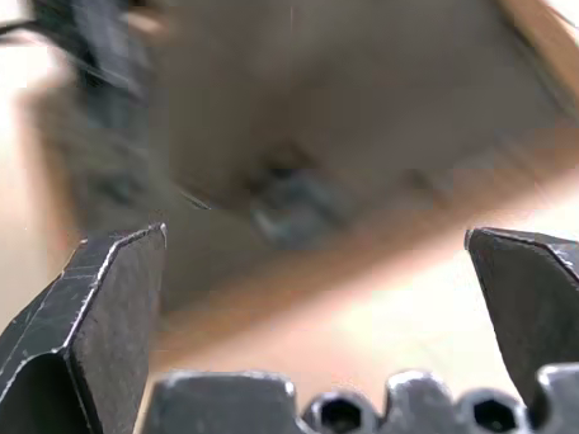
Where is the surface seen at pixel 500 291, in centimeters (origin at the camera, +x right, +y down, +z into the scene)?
(4.0, 1.4, 9.4)

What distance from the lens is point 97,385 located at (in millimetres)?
63

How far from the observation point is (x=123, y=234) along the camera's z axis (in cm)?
8.5

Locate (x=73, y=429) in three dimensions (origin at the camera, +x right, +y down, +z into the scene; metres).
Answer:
(-0.027, 0.027, 0.062)

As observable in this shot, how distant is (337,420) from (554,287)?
0.04m

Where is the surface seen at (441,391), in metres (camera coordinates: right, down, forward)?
(0.018, 0.021, 0.058)

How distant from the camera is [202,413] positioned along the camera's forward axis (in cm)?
5.2

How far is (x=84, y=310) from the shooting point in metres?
0.07

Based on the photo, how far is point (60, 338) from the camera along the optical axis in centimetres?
6.0

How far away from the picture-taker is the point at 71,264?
0.244ft

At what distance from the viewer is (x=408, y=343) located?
0.559ft

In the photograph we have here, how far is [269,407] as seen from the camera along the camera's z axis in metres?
0.05

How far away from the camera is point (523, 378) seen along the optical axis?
3.31 inches

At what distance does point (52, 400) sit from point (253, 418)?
0.083 ft

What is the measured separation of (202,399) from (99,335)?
21 mm
